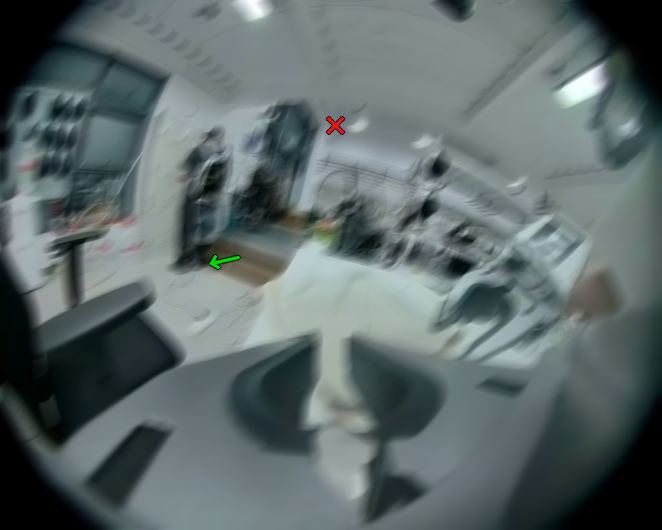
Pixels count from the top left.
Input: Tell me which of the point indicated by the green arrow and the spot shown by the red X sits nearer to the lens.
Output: the point indicated by the green arrow
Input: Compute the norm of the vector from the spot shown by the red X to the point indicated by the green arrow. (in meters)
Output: approximately 7.32 m
